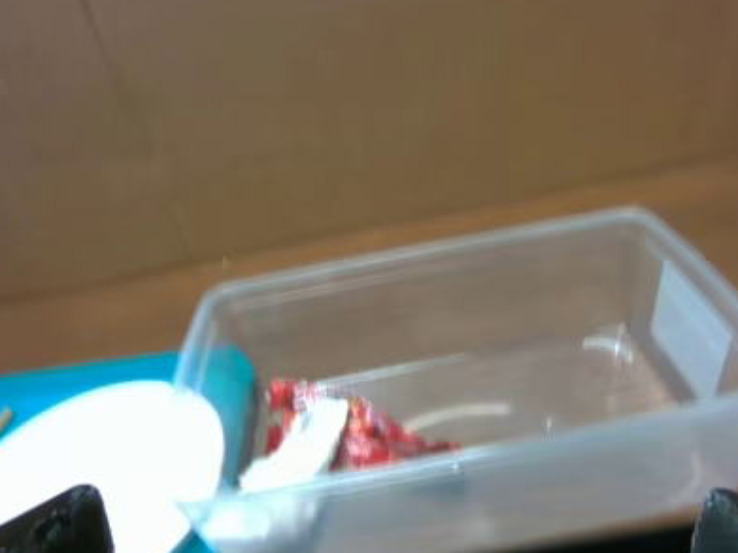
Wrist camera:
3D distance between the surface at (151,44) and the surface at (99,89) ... 6.7 cm.
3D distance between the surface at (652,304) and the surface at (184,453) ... 32.2 cm.
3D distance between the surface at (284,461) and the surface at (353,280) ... 13.3 cm.
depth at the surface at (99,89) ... 57.9 cm.
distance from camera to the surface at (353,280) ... 43.8 cm.
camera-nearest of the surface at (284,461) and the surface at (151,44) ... The surface at (284,461).
